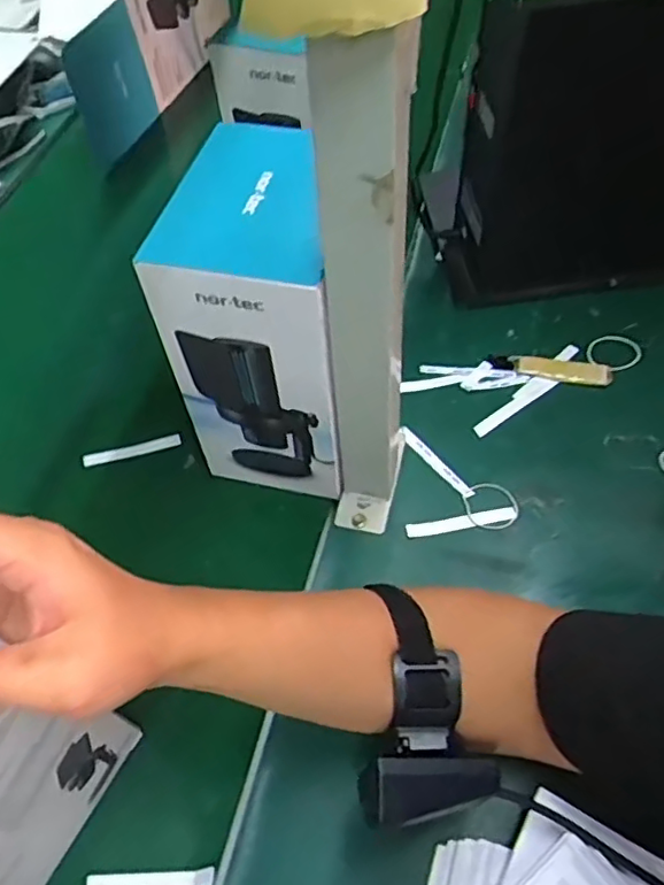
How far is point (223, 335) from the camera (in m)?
0.453
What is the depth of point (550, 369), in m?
0.622
